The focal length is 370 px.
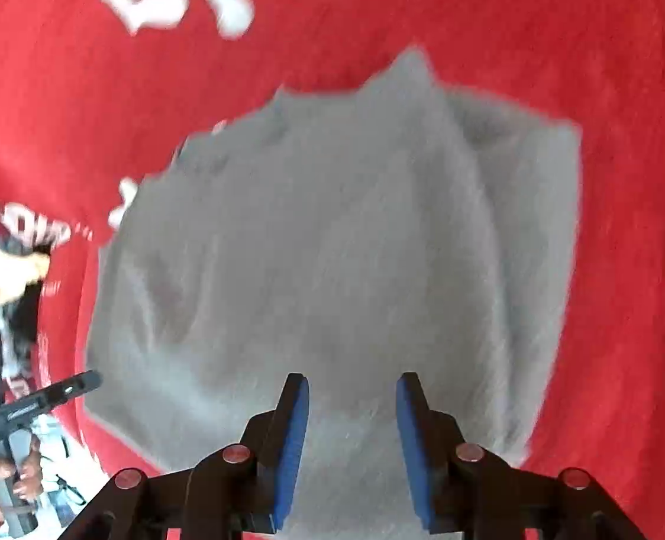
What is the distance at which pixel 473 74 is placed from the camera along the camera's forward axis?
0.549 feet

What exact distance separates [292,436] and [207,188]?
23.5cm

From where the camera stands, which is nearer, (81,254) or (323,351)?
(323,351)

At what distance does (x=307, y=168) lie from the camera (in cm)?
21.9

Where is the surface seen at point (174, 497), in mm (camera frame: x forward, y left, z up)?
(67, 38, -52)

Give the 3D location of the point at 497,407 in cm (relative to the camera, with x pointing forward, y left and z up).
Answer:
(13.1, -6.7, -5.6)

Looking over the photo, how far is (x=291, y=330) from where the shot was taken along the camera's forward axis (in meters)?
0.194

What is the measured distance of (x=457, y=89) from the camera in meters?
0.171

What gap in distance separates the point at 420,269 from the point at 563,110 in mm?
112

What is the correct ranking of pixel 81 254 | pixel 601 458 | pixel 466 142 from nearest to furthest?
pixel 601 458 → pixel 466 142 → pixel 81 254

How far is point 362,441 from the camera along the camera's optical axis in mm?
158

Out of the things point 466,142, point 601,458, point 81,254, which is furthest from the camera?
point 81,254

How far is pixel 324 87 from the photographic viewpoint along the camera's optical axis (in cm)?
22.7

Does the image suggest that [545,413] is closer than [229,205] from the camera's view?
Yes

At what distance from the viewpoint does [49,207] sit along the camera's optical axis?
544mm

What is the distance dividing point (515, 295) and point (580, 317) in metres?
0.032

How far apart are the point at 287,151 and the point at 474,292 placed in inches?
6.08

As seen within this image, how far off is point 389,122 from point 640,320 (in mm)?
164

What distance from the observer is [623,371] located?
0.114 metres

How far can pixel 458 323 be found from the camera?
147 mm

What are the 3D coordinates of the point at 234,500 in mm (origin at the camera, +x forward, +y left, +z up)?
(65, 22, -49)

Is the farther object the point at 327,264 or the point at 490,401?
the point at 327,264
